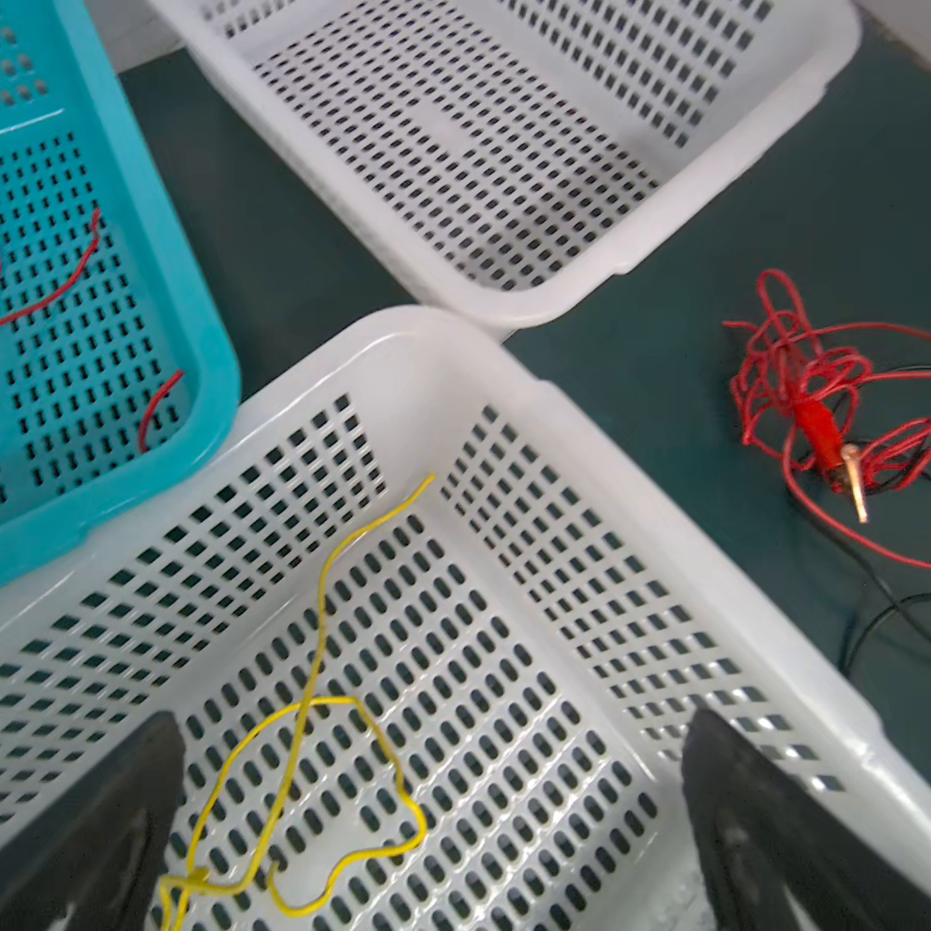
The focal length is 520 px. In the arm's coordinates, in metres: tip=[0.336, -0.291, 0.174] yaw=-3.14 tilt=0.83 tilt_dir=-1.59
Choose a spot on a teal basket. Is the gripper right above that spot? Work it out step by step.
Teal basket: pixel (28, 463)
Where the gripper would land: (418, 695)
Offset right in the picture: about -0.203 m
Offset up in the picture: about 0.105 m
Picture right, in the arm's axes = (cos(yaw), sin(yaw)) = (cos(-3.14), sin(-3.14)) = (-1.000, -0.002)
Picture up, in the arm's axes = (-sin(yaw), cos(yaw)) = (0.002, -1.000)
Move = offset right * picture right + offset up * picture up = -0.203 * (-1.000, -0.002) + 0.105 * (0.002, -1.000) = (0.203, -0.105) m
Goal = tip + move = (0.336, -0.291) + (0.203, -0.105) = (0.539, -0.396) m
Distance to move = sqrt(0.203^2 + (-0.105)^2) = 0.229 m
Lined up (within 0.02 m)? 0.229 >= 0.02, so no
